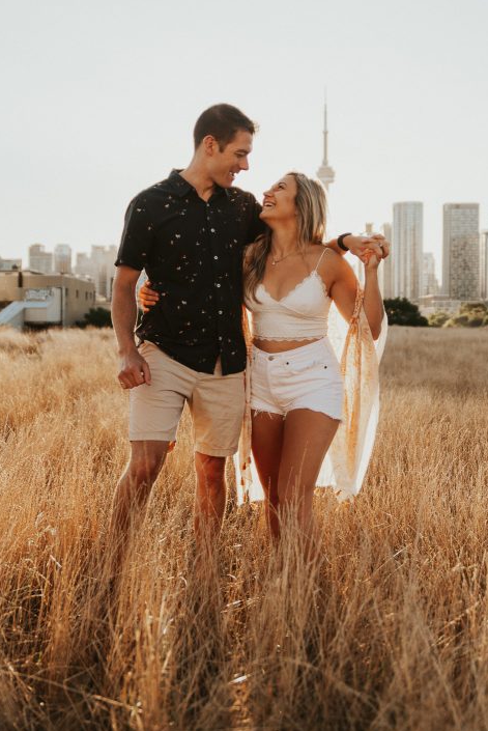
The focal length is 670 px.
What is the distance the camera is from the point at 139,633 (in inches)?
85.8

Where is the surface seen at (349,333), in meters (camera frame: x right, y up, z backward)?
(0.64, 0.20, -4.12)

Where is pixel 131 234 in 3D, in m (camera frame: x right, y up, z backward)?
(-0.61, 0.71, -3.59)

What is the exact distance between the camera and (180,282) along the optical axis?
3615 mm

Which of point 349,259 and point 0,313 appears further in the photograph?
point 0,313

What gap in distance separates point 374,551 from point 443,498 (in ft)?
2.17

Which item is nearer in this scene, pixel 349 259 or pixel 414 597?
pixel 414 597

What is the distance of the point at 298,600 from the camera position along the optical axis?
8.14 feet

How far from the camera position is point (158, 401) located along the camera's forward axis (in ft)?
11.8

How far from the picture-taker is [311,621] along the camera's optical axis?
265 cm

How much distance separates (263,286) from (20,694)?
2.36m

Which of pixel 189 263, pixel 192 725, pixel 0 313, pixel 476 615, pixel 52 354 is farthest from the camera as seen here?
pixel 0 313

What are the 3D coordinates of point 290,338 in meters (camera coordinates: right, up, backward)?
(0.26, 0.15, -3.71)

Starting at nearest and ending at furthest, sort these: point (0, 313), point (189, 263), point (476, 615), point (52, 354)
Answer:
point (476, 615)
point (189, 263)
point (52, 354)
point (0, 313)

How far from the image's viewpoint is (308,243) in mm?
3811

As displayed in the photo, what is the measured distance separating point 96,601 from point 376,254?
2244mm

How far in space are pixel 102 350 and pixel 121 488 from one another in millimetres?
12616

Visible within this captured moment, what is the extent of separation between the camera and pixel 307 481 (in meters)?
3.41

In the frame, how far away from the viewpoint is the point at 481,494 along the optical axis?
408cm

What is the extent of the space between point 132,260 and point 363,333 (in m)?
1.44

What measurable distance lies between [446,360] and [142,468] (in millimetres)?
14090

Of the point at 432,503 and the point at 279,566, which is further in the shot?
the point at 432,503

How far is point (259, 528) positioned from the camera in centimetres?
368
